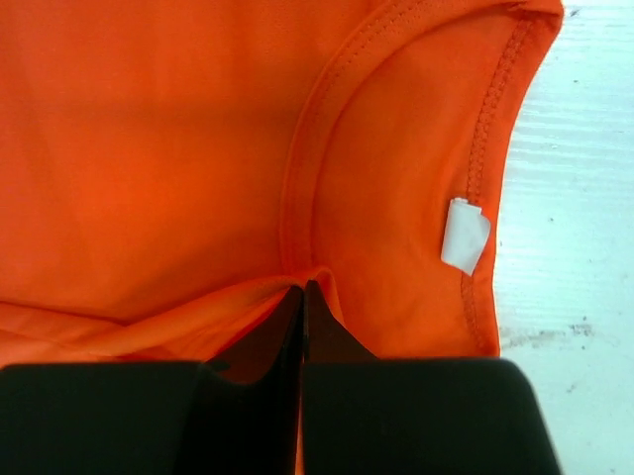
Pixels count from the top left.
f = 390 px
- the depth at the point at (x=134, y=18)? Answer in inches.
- Roughly 5.4 inches.
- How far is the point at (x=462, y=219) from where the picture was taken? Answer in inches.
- Roughly 6.0 inches.
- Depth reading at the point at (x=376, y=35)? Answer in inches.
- Roughly 5.1 inches.
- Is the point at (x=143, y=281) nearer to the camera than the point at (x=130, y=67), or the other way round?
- The point at (x=130, y=67).
